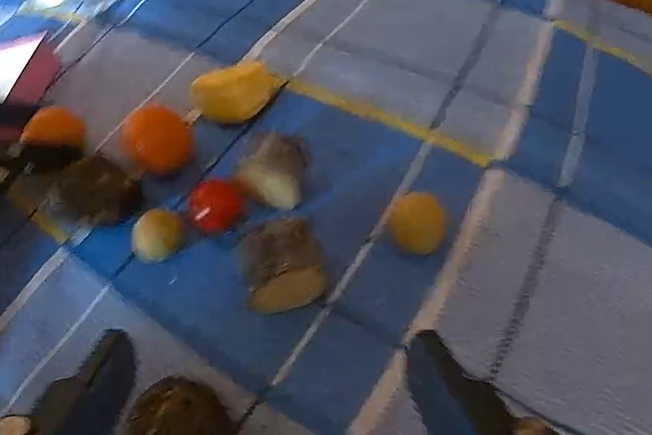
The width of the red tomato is 2.6cm.
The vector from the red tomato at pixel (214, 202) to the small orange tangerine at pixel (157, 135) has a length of 5.0cm.
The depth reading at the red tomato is 21.3cm.
